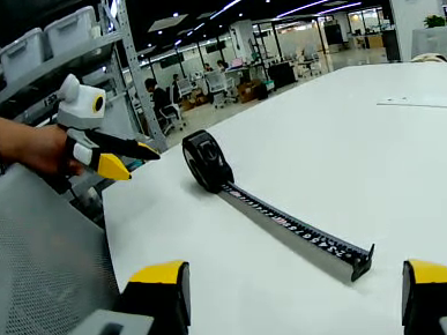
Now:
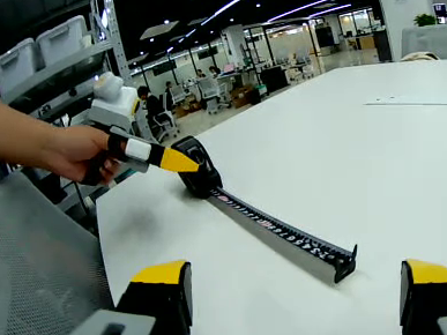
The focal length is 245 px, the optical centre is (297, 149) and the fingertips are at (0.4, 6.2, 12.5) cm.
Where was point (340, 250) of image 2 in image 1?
[356, 249]
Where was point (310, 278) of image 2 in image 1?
[325, 277]
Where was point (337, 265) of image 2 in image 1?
[355, 263]
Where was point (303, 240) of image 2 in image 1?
[319, 238]
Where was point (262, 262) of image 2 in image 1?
[277, 259]
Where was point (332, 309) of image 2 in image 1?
[345, 307]
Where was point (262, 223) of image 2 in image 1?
[277, 220]
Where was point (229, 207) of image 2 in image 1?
[242, 203]
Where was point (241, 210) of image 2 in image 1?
[255, 207]
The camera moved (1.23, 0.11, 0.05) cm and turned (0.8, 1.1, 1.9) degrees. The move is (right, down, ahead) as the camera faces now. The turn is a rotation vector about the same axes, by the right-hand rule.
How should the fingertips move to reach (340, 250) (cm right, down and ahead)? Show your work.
In image 1: (356, 249)
Lens distortion: too large to triangulate
Depth ≈ 17.5 cm
Right of the camera ≈ 3.3 cm
Down from the camera ≈ 7.8 cm
Offset = (right, down, depth) − fingertips = (3.3, 7.8, 17.5) − (0.4, 6.2, 12.5) = (2.9, 1.6, 5.0) cm
Would closing now pinch that exact spot? no
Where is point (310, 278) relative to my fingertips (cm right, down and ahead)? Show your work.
In image 1: (325, 277)
Lens distortion: too large to triangulate
Depth ≈ 17.3 cm
Right of the camera ≈ 1.0 cm
Down from the camera ≈ 10.2 cm
Offset = (right, down, depth) − fingertips = (1.0, 10.2, 17.3) − (0.4, 6.2, 12.5) = (0.6, 4.0, 4.8) cm
Would closing now pinch that exact spot? no
